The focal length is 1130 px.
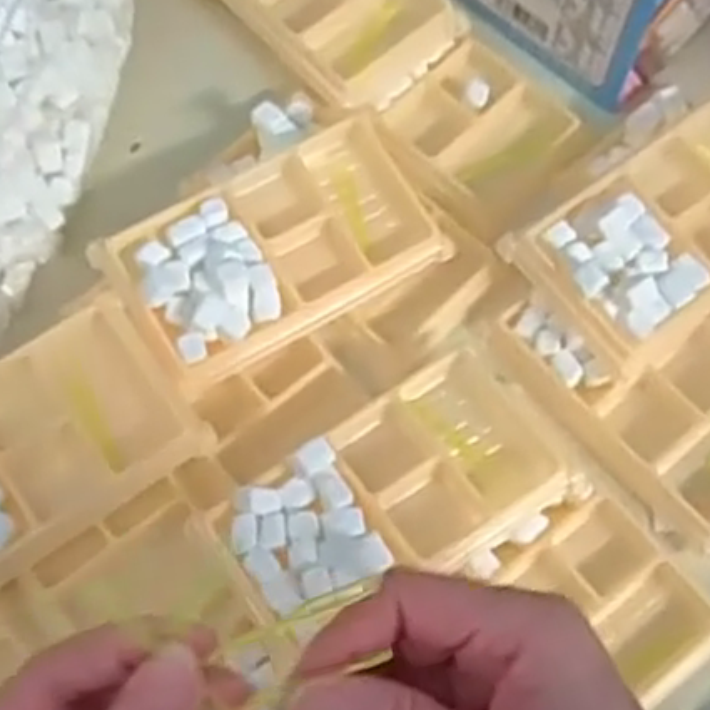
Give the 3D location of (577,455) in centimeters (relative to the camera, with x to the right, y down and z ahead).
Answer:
(9.4, 4.3, 47.8)

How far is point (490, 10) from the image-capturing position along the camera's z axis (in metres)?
0.556

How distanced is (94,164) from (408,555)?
237 mm

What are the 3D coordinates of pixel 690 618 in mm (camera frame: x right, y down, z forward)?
(133, 105, 446)

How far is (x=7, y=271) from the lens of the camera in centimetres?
48.7

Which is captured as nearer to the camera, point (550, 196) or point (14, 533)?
point (14, 533)

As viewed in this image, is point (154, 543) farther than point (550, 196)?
No

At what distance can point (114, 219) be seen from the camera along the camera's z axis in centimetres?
52.2

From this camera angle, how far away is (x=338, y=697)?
28.4cm

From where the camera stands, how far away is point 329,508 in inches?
17.07

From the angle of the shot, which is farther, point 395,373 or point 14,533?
point 395,373

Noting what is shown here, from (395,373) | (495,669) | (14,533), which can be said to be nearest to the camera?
(495,669)

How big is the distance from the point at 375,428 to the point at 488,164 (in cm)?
14.8

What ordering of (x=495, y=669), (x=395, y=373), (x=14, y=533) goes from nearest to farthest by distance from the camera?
(x=495, y=669) < (x=14, y=533) < (x=395, y=373)

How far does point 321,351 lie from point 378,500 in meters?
0.073

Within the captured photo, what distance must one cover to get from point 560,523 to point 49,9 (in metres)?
0.307

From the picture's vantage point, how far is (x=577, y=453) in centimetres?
47.9

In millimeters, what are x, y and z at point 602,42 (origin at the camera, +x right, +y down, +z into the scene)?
(112, -141, 516)

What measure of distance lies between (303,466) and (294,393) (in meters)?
0.046

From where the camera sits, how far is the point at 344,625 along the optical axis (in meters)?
0.293

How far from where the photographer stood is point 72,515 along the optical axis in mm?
438

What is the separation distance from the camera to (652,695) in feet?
1.433
